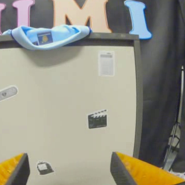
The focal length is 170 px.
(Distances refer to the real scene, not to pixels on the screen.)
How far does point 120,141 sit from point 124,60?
205mm

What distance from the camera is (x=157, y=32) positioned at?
911mm

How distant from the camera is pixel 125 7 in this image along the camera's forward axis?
0.849m

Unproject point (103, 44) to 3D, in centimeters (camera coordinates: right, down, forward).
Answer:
(2.4, -11.1, 33.3)

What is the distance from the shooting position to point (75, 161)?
0.332m

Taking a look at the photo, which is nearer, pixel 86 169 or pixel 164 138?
pixel 86 169

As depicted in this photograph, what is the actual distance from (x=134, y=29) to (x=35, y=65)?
765 mm

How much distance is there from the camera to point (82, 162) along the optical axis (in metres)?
0.338

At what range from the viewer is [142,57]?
0.912 m

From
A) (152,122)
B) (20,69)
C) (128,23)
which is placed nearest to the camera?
(20,69)

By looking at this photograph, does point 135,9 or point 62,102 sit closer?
point 62,102

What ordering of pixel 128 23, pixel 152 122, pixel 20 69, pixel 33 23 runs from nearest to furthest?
pixel 20 69, pixel 33 23, pixel 128 23, pixel 152 122

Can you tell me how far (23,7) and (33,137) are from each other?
0.771 metres

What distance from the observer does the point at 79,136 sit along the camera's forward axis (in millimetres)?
333

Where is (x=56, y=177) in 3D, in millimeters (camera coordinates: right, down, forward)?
(-73, 215, 320)

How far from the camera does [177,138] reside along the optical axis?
3.766ft

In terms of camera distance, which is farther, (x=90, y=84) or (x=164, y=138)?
(x=164, y=138)

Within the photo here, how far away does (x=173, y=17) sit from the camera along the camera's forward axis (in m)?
0.914

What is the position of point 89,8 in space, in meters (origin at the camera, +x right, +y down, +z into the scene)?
(-0.006, -0.501, 0.791)

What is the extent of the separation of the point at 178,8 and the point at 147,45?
0.472 m

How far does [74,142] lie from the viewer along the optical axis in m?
0.330

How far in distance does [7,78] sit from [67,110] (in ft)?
0.432

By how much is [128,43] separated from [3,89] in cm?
27.9
